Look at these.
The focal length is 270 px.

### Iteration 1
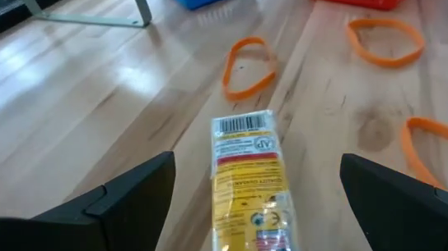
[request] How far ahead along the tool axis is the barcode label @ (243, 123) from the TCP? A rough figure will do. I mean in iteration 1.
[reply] 4 cm

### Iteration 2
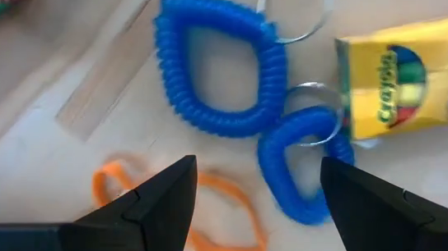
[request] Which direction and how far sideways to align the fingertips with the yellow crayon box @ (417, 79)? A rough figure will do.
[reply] 5 cm to the right
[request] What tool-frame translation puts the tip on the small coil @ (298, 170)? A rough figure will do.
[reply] 2 cm to the right, then 1 cm down, then 1 cm forward

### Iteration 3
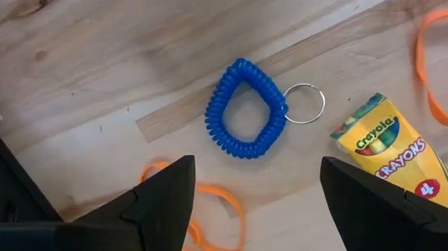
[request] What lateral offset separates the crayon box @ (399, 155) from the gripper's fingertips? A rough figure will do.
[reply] 8 cm to the right

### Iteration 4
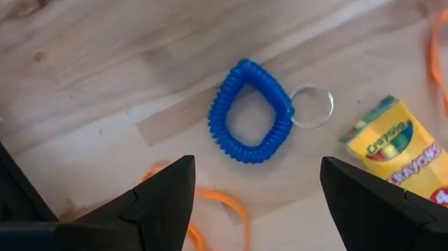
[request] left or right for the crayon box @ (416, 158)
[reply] right
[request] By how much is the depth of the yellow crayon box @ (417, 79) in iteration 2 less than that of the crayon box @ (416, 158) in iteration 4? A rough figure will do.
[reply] 5 cm

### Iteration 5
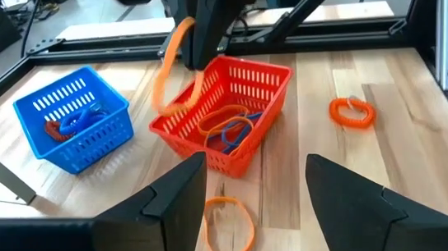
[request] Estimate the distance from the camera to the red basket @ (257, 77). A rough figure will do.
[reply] 36 cm

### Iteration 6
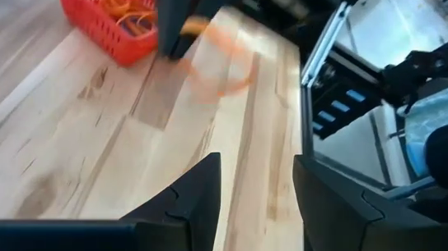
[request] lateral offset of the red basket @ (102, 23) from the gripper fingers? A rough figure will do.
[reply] 14 cm to the left
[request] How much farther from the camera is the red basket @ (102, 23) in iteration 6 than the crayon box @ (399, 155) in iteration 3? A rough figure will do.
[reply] 11 cm
